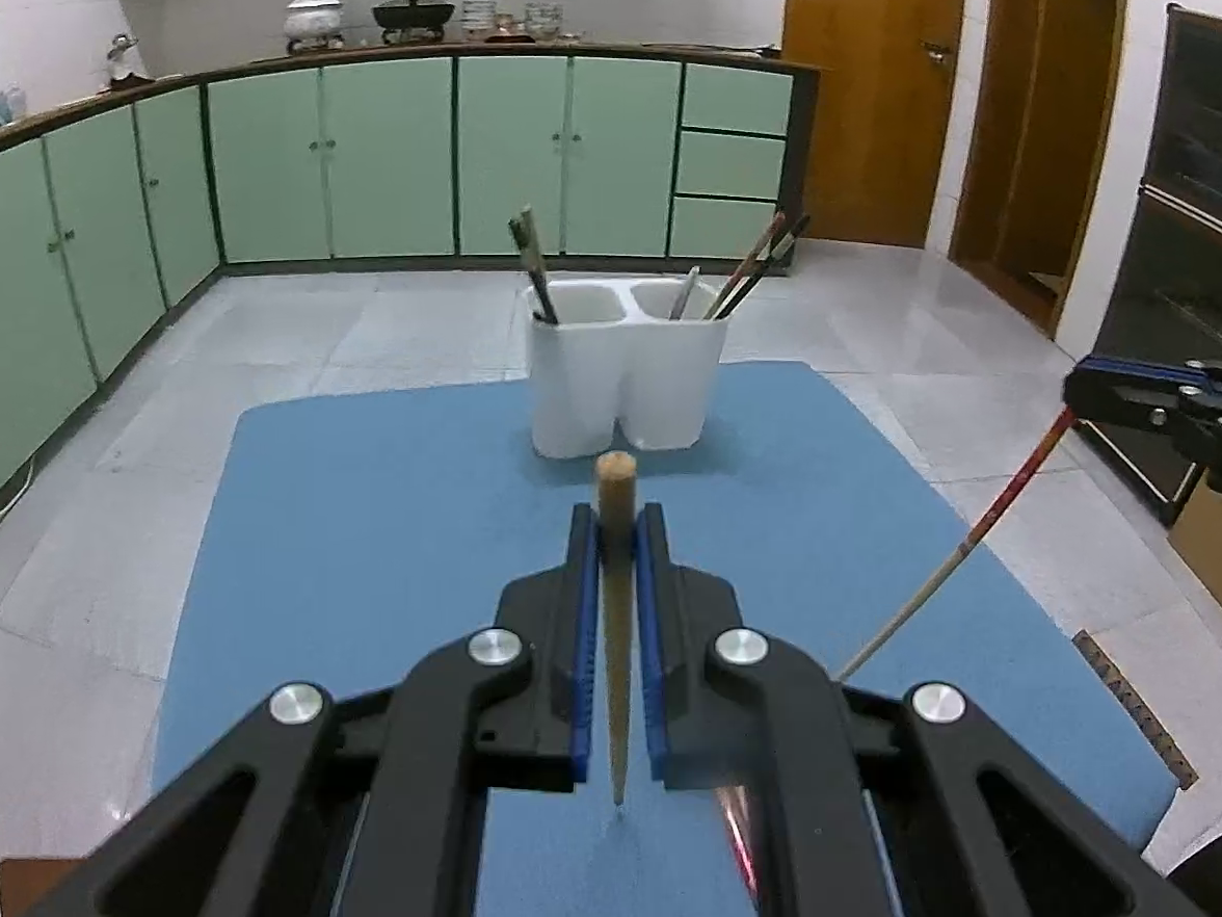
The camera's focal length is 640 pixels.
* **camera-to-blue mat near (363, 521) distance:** 42.4 centimetres.
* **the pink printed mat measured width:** Not visible.
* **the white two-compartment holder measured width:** 14.6 centimetres.
